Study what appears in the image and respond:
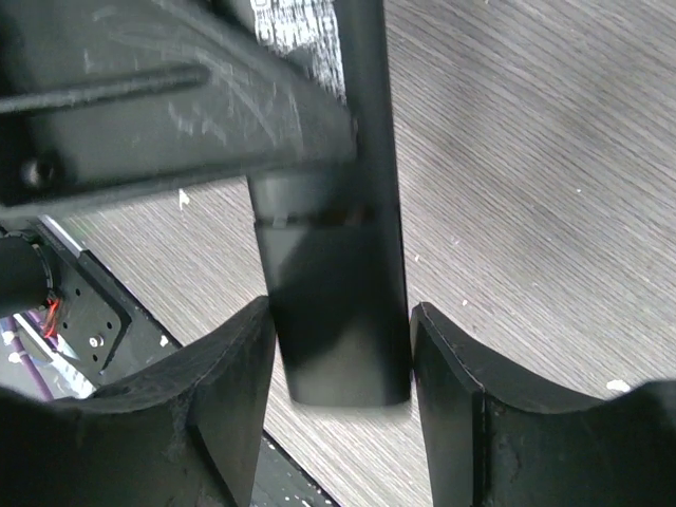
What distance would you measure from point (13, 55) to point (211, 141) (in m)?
0.045

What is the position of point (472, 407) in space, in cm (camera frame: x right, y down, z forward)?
(2.1, 2.4, 7.2)

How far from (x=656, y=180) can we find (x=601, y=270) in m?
0.046

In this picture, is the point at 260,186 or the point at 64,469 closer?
the point at 64,469

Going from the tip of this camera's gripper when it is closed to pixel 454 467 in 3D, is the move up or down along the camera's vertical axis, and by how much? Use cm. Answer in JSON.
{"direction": "down", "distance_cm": 2.3}

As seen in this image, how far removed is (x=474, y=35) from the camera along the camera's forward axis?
0.693 feet

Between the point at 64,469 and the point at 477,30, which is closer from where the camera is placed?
the point at 64,469

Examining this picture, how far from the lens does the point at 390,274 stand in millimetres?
123

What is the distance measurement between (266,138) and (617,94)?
0.167m

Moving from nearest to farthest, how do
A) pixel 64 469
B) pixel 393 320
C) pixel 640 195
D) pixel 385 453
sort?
pixel 64 469, pixel 393 320, pixel 640 195, pixel 385 453

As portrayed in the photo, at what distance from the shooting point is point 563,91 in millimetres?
200

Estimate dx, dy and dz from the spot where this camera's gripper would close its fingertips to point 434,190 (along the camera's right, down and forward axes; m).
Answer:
(0.049, -0.050, 0.086)

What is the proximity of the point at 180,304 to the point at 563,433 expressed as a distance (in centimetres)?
32.3

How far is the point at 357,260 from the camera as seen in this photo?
120mm

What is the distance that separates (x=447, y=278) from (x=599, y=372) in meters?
0.086

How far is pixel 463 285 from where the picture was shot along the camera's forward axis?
239 millimetres

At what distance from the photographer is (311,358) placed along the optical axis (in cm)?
13.5

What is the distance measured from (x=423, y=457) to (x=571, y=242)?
15.5cm

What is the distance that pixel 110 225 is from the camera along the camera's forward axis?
1.156 ft

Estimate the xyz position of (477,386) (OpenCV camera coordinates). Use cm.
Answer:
(2.3, 2.2, 7.6)

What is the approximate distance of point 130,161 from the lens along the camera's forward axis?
107mm

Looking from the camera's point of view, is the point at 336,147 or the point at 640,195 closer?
the point at 336,147

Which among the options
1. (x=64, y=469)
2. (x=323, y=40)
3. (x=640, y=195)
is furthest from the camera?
(x=640, y=195)

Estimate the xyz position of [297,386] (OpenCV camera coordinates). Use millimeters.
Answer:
(-12, 41, 141)

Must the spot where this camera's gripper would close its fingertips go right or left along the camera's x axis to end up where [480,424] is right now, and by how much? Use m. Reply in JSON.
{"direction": "right", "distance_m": 0.020}

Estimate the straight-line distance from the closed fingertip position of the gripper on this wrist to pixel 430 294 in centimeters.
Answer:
11.1

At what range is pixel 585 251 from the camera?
21.0cm
